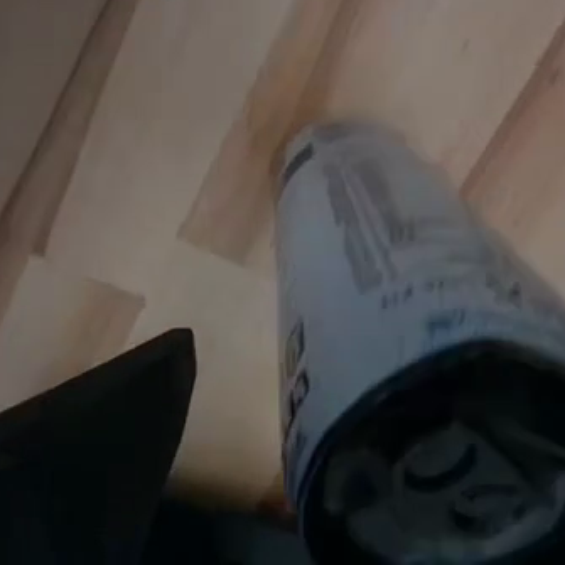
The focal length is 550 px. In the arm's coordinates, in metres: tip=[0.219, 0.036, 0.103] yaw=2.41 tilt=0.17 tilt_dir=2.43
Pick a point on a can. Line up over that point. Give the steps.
Can: at (464, 439)
Where the gripper would land: (404, 361)
Error right in the image ≈ 0.000 m
Error up in the image ≈ 0.006 m (measured parallel to the ground, though from here the point appears below the landing spot)
Image right, in the arm's axes = (cos(yaw), sin(yaw)) = (cos(2.41), sin(2.41)) = (-0.744, 0.668)
Image up, in the arm's axes = (-sin(yaw), cos(yaw)) = (-0.668, -0.744)
Move = error right × image right + error up × image up = 0.000 × (-0.744, 0.668) + 0.006 × (-0.668, -0.744) = (-0.004, -0.004) m
Target = tip + move = (0.219, 0.036) + (-0.004, -0.004) = (0.215, 0.032) m
Length of the move = √((-0.004)² + (-0.004)²) = 0.006 m
Already lined up (within 0.02 m)? 0.006 < 0.02, so yes
